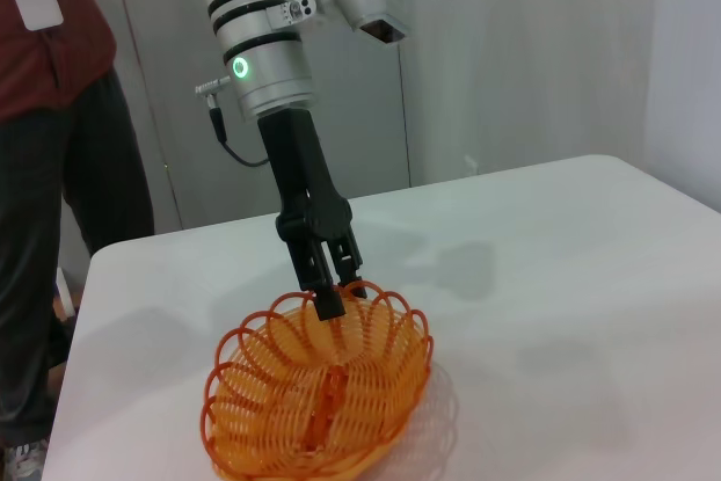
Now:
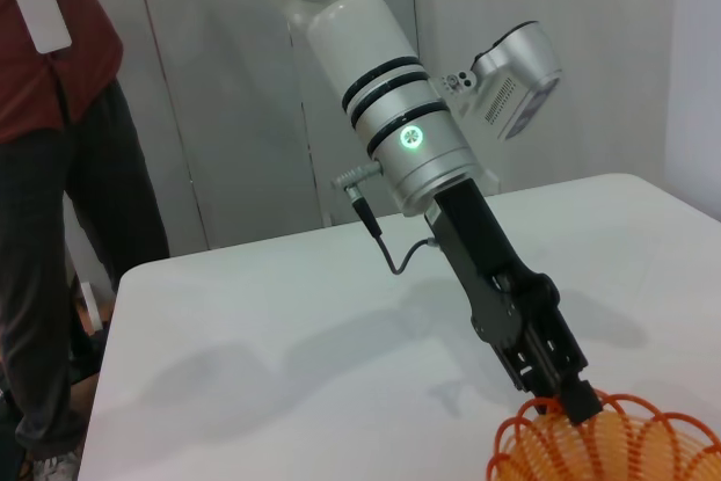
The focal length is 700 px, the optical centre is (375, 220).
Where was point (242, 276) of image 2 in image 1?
[217, 254]
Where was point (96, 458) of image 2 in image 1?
[64, 434]
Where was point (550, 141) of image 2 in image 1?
[528, 125]
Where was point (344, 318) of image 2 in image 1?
hidden
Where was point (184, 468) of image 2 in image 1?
[155, 443]
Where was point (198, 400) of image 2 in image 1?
[170, 376]
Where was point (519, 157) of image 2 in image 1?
[498, 141]
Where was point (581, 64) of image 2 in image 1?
[560, 46]
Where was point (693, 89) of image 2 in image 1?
[671, 68]
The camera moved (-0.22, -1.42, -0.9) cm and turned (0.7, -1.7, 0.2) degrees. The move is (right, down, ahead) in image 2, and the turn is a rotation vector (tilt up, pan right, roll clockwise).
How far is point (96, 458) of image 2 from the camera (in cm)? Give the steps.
In image 1: (64, 434)
Lens distortion: small
Without the rotation = (64, 434) rotated by (-0.7, 1.7, -0.2) degrees = (88, 442)
Parallax in y = 442 - 458 = -16 px
Pixels from centre = 442 - 220 = 222 px
Depth = (focal length * move down - pixels from centre * move ahead) / parallax = (700 * (-1.42) - 222 * (-0.9)) / (-16) = (-994 - (-199.8)) / (-16) = -794.2 / (-16) = 49.6 cm
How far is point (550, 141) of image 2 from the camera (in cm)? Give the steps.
In image 1: (528, 125)
Lens distortion: small
Without the rotation = (528, 125) rotated by (-0.7, 1.7, -0.2) degrees = (549, 132)
Parallax in y = 132 - 141 = -9 px, too small to triangulate
Estimated depth ~ 128.1 cm
